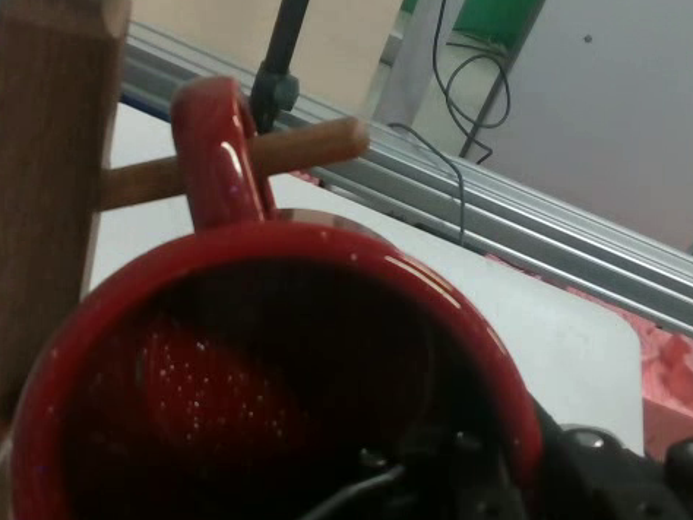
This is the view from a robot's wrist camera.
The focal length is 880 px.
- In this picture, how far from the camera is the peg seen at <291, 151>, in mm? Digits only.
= 180
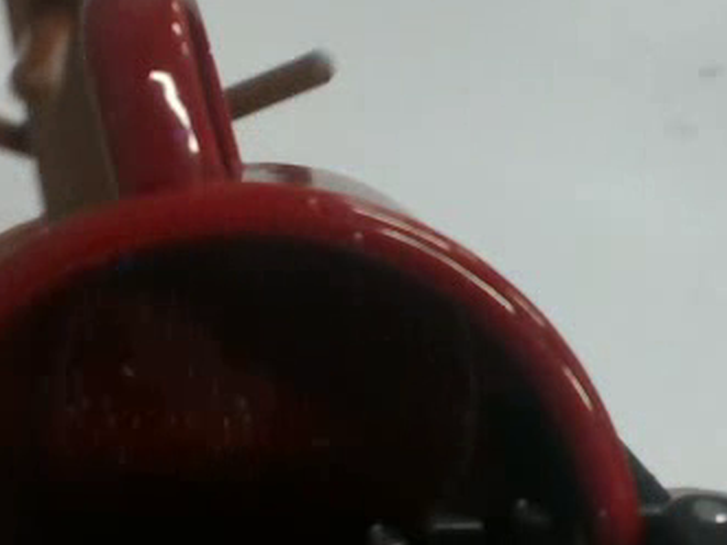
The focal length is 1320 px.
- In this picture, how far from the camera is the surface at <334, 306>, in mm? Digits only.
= 189
